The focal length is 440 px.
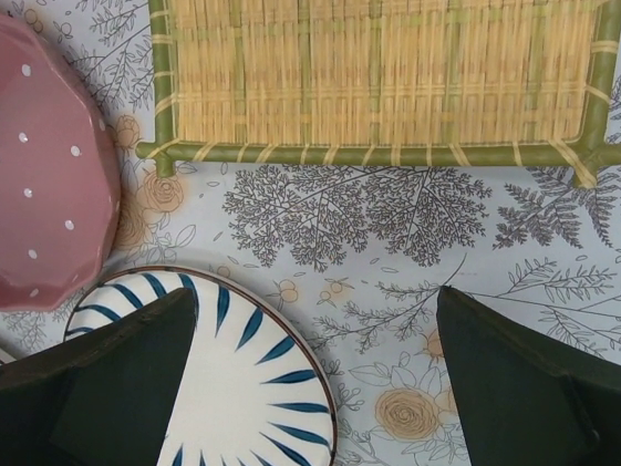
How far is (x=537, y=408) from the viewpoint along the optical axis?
7.9 cm

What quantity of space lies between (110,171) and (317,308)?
0.143m

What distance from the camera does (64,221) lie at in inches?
11.06

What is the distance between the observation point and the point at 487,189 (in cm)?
21.2

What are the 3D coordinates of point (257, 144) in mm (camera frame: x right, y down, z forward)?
(-27, -45, 225)

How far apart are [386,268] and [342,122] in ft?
0.270

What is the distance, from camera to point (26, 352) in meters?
0.347

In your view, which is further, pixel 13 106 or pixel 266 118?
pixel 13 106

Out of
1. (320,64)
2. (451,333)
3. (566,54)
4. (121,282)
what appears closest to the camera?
(451,333)

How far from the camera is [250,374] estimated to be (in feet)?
0.913

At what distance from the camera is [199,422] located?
0.305m

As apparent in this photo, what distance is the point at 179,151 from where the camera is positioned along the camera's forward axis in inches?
8.81

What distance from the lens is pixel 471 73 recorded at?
19.0 cm

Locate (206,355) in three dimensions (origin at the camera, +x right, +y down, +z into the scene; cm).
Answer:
(-6.8, 8.1, 28.5)

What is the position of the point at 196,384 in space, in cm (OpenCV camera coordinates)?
(-7.8, 10.3, 29.5)

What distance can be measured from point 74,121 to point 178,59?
8.0 centimetres

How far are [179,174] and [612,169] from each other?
0.224 m

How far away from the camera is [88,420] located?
0.082m

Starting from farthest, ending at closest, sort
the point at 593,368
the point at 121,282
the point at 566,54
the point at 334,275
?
the point at 121,282 → the point at 334,275 → the point at 566,54 → the point at 593,368

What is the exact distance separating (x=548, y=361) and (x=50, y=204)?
0.293m

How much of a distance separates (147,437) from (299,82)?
6.60 inches

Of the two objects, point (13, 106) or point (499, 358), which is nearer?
point (499, 358)

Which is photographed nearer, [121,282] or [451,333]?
[451,333]
